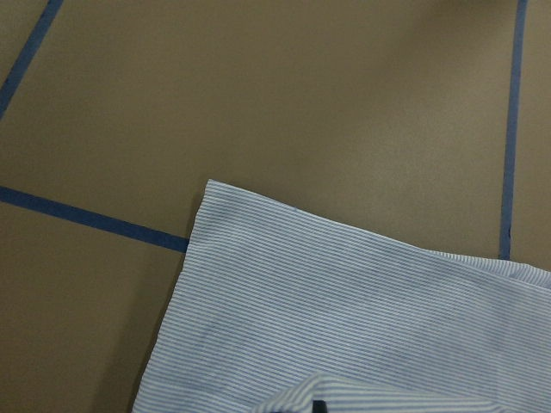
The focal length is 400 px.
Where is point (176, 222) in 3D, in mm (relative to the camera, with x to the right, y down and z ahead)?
(-70, 10, 282)

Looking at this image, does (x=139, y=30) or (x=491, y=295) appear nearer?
(x=491, y=295)

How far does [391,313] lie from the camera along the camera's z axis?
28.5 centimetres

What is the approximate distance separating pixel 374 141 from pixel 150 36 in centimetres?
19.8

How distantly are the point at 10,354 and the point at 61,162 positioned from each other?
0.128 metres

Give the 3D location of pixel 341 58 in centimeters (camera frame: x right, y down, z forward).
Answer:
(5.6, -12.9, 34.3)

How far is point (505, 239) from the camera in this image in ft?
1.050

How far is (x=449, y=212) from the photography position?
318mm

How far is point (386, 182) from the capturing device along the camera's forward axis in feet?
1.040

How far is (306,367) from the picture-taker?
26.4 centimetres

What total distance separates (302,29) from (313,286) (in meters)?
0.219

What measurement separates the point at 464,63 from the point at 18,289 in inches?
15.62

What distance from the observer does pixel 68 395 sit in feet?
0.800

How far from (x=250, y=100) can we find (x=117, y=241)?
0.479 ft

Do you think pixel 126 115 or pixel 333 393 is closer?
pixel 333 393

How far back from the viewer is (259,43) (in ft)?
1.095

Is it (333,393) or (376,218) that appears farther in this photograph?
(376,218)

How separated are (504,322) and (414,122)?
0.558 feet

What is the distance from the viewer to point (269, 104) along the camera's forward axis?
0.318 m

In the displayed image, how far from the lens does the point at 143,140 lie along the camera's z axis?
0.966 feet

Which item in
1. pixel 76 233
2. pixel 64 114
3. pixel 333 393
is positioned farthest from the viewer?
pixel 64 114

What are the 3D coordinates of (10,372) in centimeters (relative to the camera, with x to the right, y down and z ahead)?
(-16.1, 9.9, 24.2)

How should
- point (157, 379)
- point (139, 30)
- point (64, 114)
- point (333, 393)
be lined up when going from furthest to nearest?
point (139, 30) > point (64, 114) > point (157, 379) > point (333, 393)
